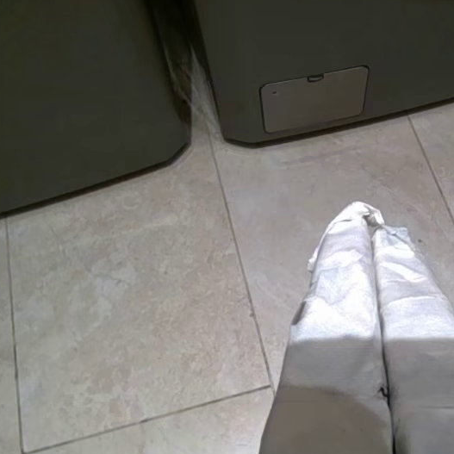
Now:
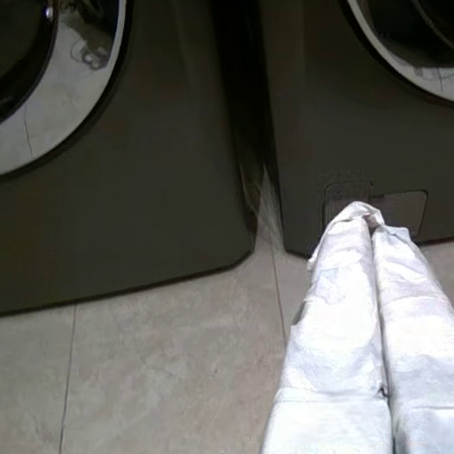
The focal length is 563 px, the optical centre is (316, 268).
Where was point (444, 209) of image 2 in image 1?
[388, 84]
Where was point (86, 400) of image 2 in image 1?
[34, 315]
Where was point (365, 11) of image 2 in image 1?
out of view
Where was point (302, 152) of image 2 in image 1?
[230, 30]
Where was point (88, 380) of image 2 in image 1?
[32, 295]
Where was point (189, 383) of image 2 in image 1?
[139, 288]
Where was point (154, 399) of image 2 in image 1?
[105, 307]
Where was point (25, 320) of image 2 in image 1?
out of view
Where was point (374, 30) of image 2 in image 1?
out of view
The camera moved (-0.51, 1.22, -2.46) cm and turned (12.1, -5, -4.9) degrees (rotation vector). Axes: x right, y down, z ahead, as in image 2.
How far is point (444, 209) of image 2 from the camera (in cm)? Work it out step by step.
Match in image 1: (388, 84)
Lens distortion: small
Without the rotation = (388, 84) rotated by (-12.1, 5, 4.9) degrees = (445, 216)
Disparity in y = 216 - 209 = 7 px, too small to triangulate
Estimated depth ~ 95.9 cm
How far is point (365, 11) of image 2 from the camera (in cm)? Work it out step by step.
Match in image 1: out of view, so can't triangulate
Estimated depth ~ 63.1 cm
